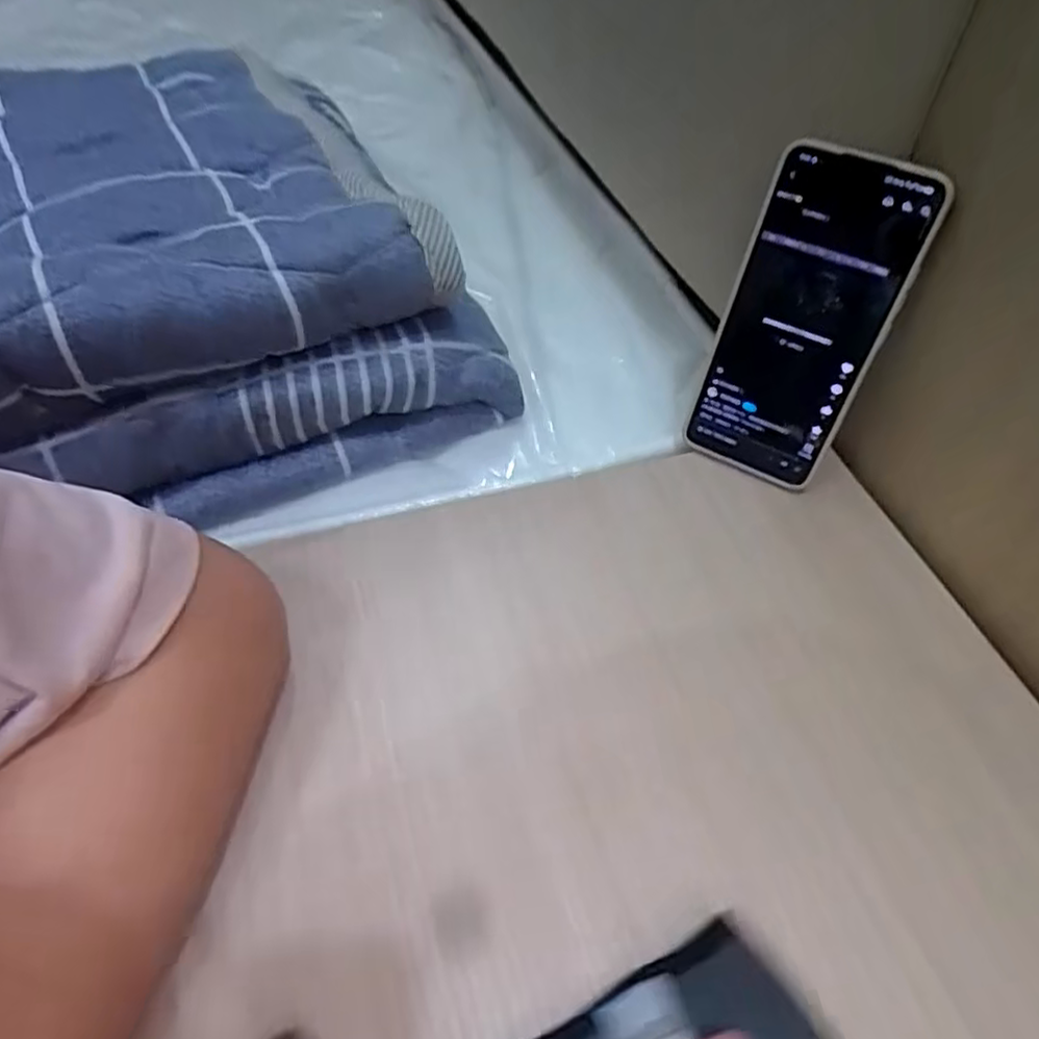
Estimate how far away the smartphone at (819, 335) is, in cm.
36.5
